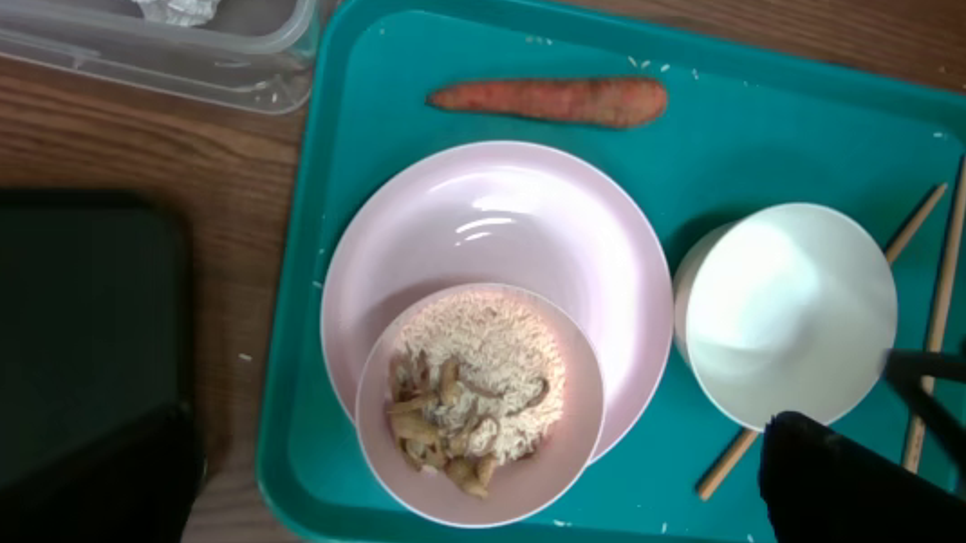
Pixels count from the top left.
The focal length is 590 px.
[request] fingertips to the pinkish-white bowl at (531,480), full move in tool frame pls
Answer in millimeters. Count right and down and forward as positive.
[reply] +25, +178, +143
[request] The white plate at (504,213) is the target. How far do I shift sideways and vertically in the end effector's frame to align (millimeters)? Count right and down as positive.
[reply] +11, +60
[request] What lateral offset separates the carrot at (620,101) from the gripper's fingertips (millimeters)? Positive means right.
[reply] +70
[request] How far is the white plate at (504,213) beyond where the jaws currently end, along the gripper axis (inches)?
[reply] 8.5
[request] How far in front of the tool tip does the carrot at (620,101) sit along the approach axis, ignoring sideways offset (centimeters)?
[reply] 22.7
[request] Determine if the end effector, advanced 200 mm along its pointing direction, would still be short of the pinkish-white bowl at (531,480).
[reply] no
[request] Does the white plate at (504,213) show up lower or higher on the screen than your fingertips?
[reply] higher
